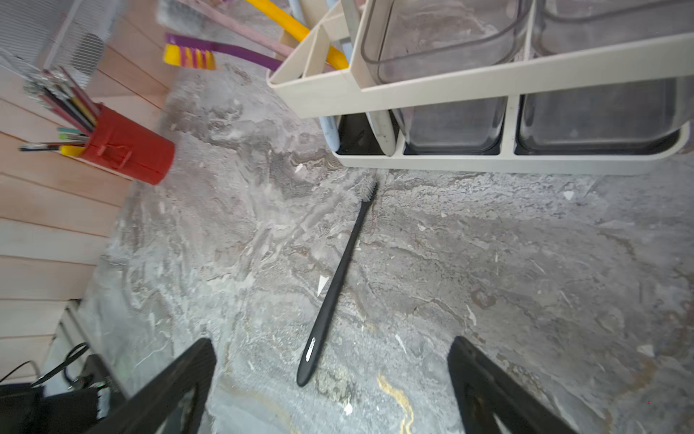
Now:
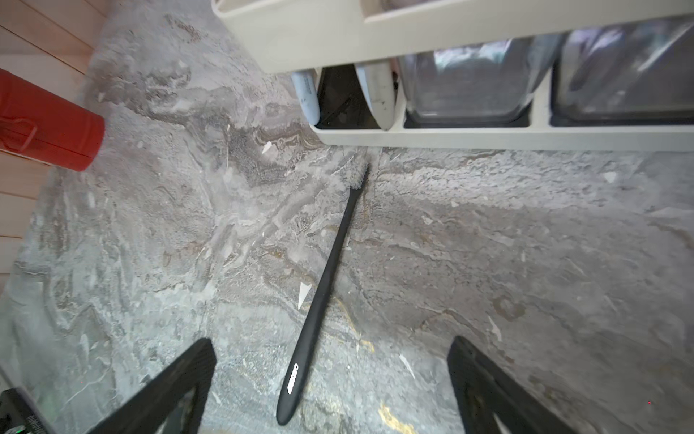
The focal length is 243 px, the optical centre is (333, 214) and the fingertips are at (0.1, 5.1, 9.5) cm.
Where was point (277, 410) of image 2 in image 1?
[297, 376]
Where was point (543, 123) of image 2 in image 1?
[509, 152]
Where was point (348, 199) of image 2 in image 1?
[360, 209]
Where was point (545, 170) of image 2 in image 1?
[516, 189]
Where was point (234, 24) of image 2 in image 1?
[279, 91]
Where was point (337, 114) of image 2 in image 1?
[353, 143]
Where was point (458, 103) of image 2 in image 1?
[444, 136]
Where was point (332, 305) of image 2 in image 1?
[344, 294]
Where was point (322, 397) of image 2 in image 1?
[333, 366]
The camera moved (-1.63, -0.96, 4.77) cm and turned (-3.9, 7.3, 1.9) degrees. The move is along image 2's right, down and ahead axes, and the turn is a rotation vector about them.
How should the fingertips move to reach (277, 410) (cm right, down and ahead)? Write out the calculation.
Same point in image 1: (297, 376)
Lens distortion: small
Without the rotation = (297, 376) rotated by (3.9, -7.3, -1.9) degrees = (272, 358)
Disparity in y = 358 − 410 = -52 px
Pixels from centre = 358 − 214 = 144 px
Depth = (focal length × move down − pixels from centre × move ahead) ÷ disparity = (243 × (-0.96) − 144 × 4.77) ÷ (-52) = (-233.28 − 686.88) ÷ (-52) = -920.16 ÷ (-52) = 17.7 cm
Right of the camera ≈ -4.1 cm
Down from the camera ≈ 13.4 cm
Offset = (right, down, depth) − fingertips = (-4.1, 13.4, 17.7) − (0.1, 5.1, 9.5) = (-4.2, 8.3, 8.2) cm
Between the fingers? no
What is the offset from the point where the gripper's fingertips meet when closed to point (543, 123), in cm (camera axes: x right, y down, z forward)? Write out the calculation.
Same point in image 1: (509, 152)
Lens distortion: small
Without the rotation = (509, 152) rotated by (3.9, -7.3, -1.9) degrees = (466, 135)
Disparity in x = 466 − 543 = -77 px
Pixels from centre = 466 − 333 = 133 px
Depth = (focal length × move right − pixels from centre × move ahead) ÷ disparity = (243 × (-1.63) − 133 × 4.77) ÷ (-77) = (-396.09 − 634.41) ÷ (-77) = -1030.5 ÷ (-77) = 13.4 cm
Right of the camera ≈ 11.7 cm
Down from the camera ≈ -4.7 cm
Offset = (right, down, depth) − fingertips = (11.7, -4.7, 13.4) − (0.1, 5.1, 9.5) = (11.6, -9.8, 3.9) cm
Between the fingers? no
